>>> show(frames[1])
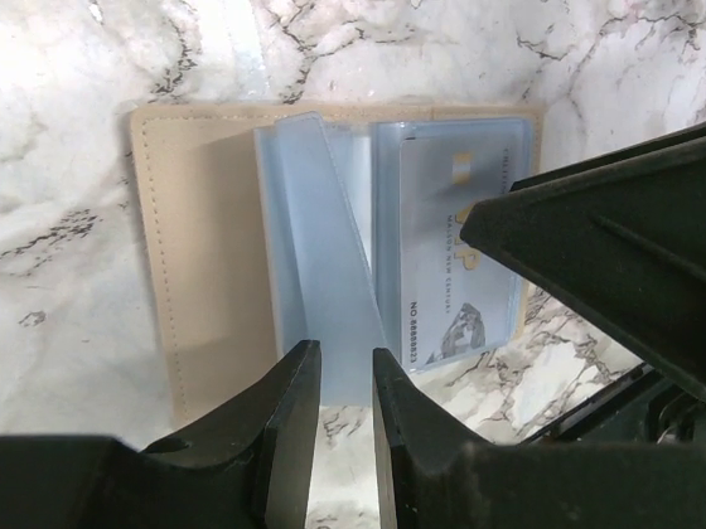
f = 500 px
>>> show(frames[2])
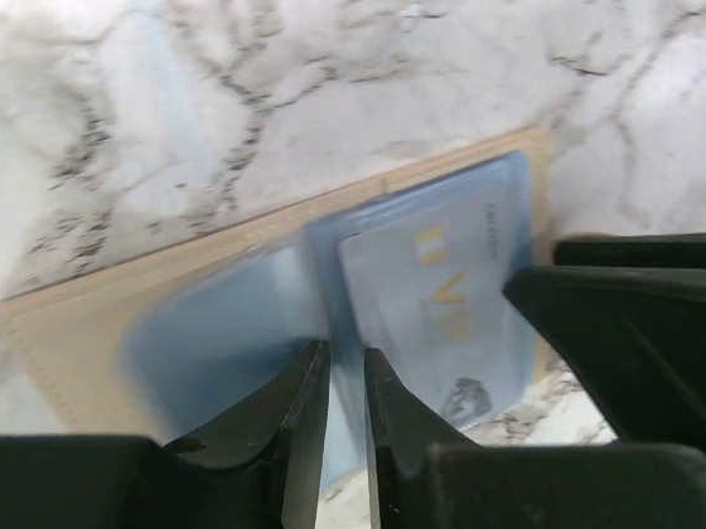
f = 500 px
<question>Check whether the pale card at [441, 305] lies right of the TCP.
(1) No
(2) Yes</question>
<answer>(2)</answer>
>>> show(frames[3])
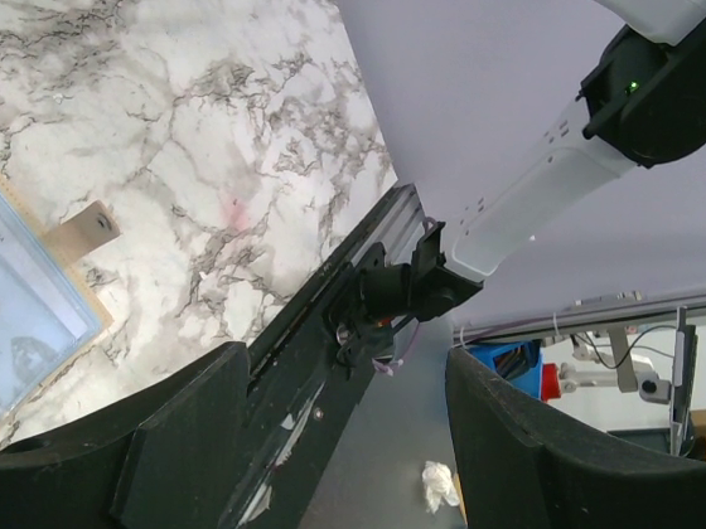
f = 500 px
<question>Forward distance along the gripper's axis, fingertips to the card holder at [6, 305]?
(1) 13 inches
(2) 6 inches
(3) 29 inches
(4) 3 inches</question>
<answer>(4)</answer>
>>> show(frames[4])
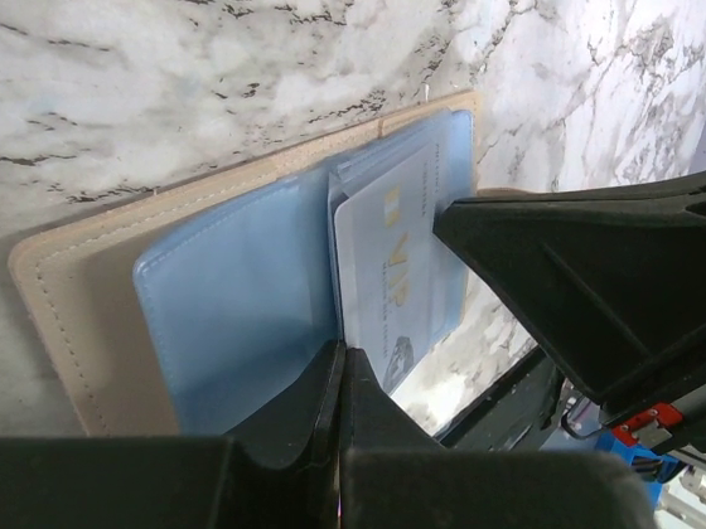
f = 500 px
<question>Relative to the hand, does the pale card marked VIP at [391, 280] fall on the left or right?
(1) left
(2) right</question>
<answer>(2)</answer>
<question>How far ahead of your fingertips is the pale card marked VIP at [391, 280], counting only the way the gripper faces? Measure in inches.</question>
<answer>1 inch</answer>
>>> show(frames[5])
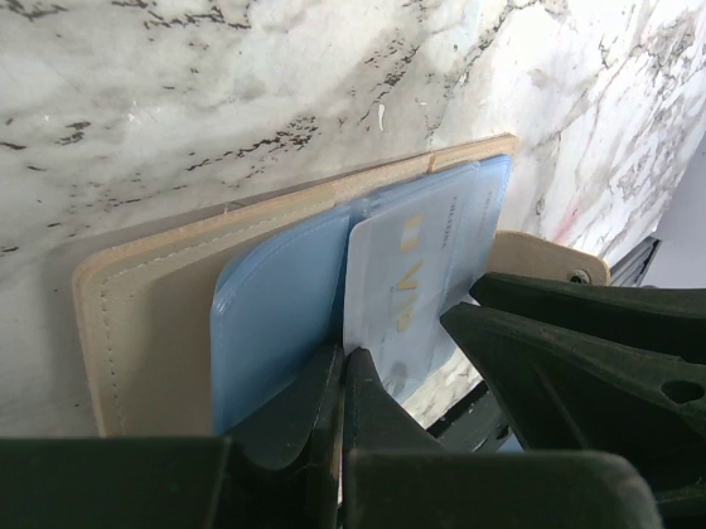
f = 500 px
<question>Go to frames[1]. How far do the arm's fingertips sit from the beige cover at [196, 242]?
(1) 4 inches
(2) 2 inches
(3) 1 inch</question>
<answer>(2)</answer>
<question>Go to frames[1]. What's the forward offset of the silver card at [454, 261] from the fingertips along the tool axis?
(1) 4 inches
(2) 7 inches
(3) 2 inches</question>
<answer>(3)</answer>
